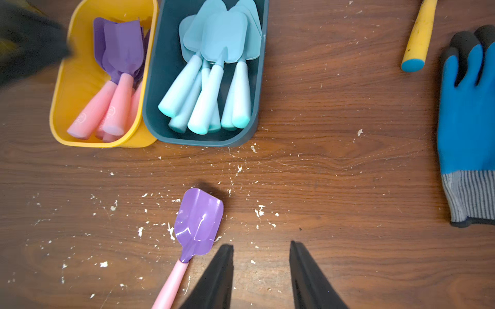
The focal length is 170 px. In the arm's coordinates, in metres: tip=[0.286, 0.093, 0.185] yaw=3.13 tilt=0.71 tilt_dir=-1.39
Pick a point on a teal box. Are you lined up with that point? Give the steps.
Teal box: pixel (160, 79)
Where the gripper would land if lowered vertically: (276, 220)
Gap right in the image ≈ -0.162 m
Gap up in the image ≈ 0.186 m
Image right, in the arm's axes = (cos(yaw), sin(yaw)) = (cos(3.13), sin(3.13)) = (-1.000, 0.012)
Image up, in the arm's axes = (-sin(yaw), cos(yaw)) = (-0.012, -1.000)
Move = gap right × image right + gap up × image up = -0.162 × (-1.000, 0.012) + 0.186 × (-0.012, -1.000) = (0.160, -0.188) m
Target = tip + move = (0.286, 0.093) + (0.160, -0.188) = (0.446, -0.095) m
Length of the move = √(0.160² + (-0.188)²) = 0.247 m
Lined up (within 0.02 m)? 0.247 ≥ 0.02, so no
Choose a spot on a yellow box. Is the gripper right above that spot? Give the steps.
Yellow box: pixel (57, 107)
Where the gripper would land if lowered vertically: (276, 220)
Gap right in the image ≈ -0.335 m
Gap up in the image ≈ 0.157 m
Image right, in the arm's axes = (cos(yaw), sin(yaw)) = (cos(3.13), sin(3.13)) = (-1.000, 0.012)
Image up, in the arm's axes = (-sin(yaw), cos(yaw)) = (-0.012, -1.000)
Move = gap right × image right + gap up × image up = -0.335 × (-1.000, 0.012) + 0.157 × (-0.012, -1.000) = (0.333, -0.161) m
Target = tip + move = (0.286, 0.093) + (0.333, -0.161) = (0.619, -0.068) m
Length of the move = √(0.333² + (-0.161)²) = 0.370 m
Lined up (within 0.02 m)? 0.370 ≥ 0.02, so no
